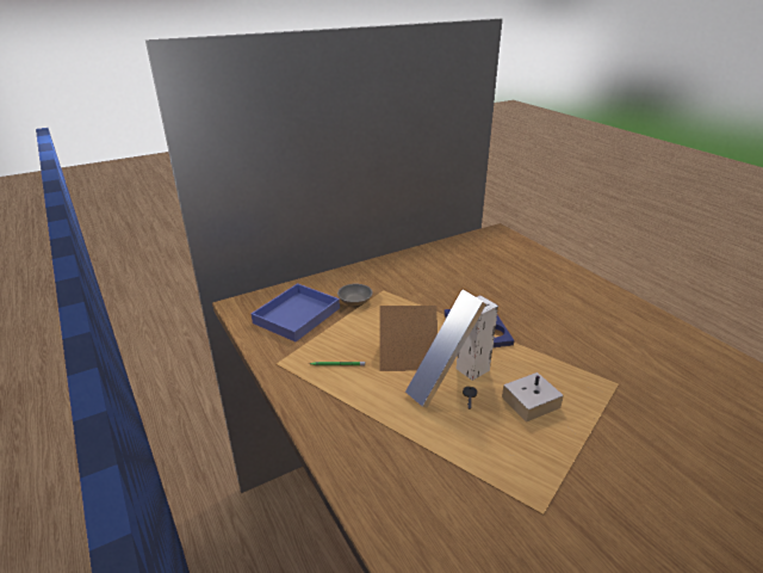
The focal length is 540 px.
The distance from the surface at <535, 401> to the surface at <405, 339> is 28 cm.
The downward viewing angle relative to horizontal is 31 degrees.
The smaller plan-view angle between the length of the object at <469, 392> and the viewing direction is 10 degrees.
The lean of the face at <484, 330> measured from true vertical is 0 degrees.
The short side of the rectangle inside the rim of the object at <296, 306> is 12 cm.
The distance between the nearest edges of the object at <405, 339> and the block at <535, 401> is 13 cm.
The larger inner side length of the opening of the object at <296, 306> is 15 cm.
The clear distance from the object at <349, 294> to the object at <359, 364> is 19 cm.
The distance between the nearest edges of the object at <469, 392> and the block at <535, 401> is 5 cm.
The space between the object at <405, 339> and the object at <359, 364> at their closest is 3 cm.
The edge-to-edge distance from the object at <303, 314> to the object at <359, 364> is 9 cm.
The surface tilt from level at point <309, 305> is 1 degree.
